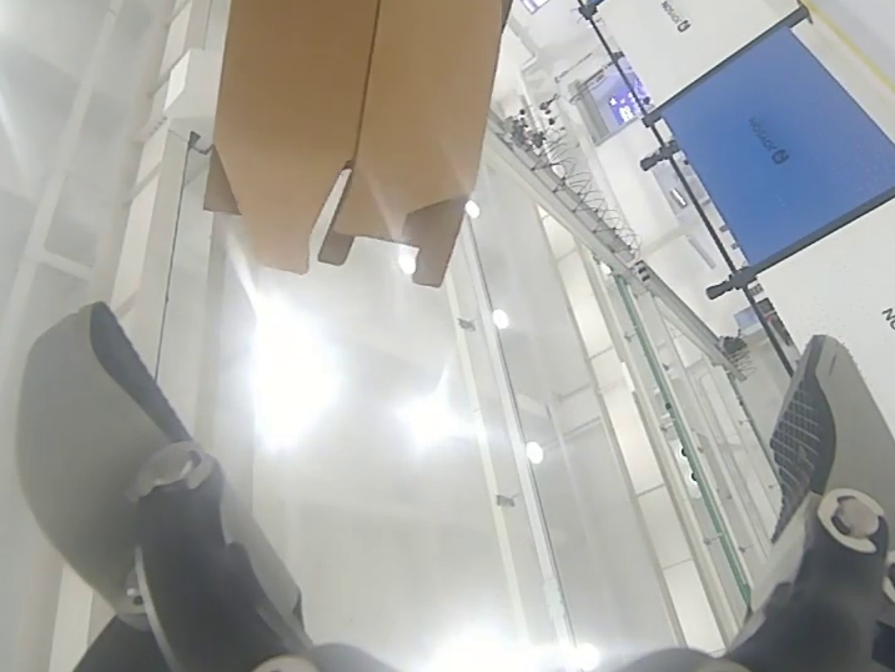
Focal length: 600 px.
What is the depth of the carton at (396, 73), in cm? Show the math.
True size ≈ 13.0 cm
Opposite edges: (226, 35), (490, 94)
Apparent size = √((490 − 226)² + (94 − 35)²) = 271 px
Depth = focal length × true size ÷ apparent size = 600 × 13.0 ÷ 271 = 28.8 cm
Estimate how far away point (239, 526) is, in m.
0.084
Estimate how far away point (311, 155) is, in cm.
28.7
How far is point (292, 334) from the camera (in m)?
5.230
